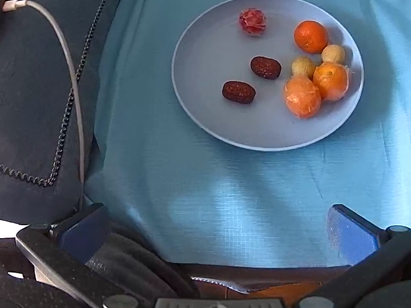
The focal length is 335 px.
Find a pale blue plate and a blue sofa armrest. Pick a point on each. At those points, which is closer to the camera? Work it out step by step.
Pale blue plate: pixel (195, 105), depth ≈ 32.6 cm
Blue sofa armrest: pixel (20, 51), depth ≈ 25.0 cm
Comparison: 25.0 < 32.6
Closer: blue sofa armrest
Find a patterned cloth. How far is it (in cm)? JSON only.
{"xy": [409, 95], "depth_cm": 31.6}
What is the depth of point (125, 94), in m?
0.342
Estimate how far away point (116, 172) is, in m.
0.305
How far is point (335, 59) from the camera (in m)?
0.327
